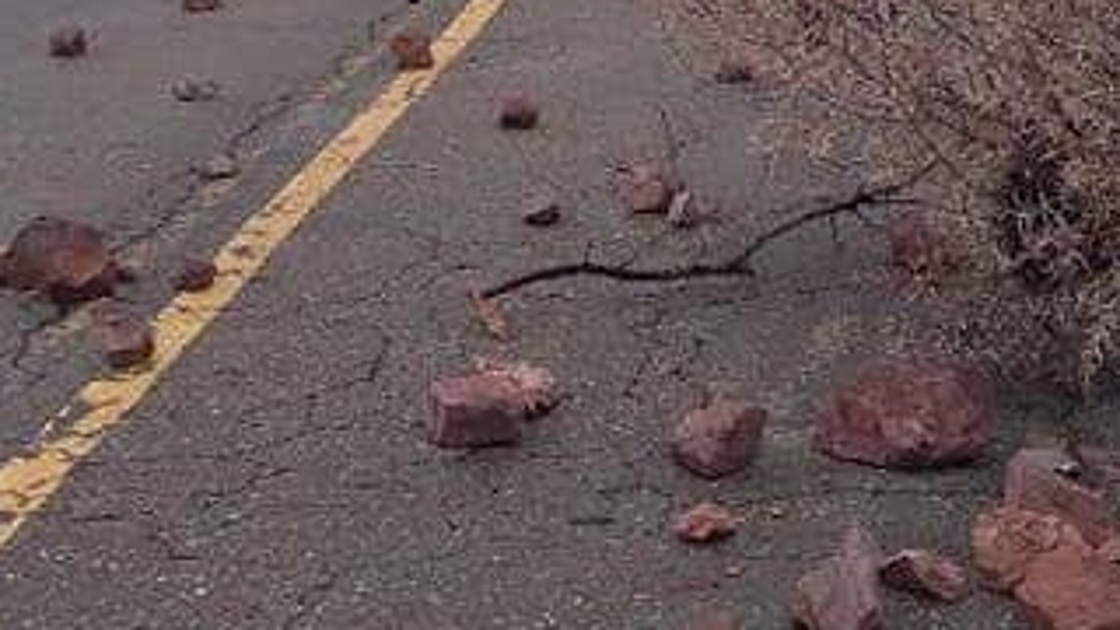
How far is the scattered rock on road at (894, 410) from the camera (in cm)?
459.8
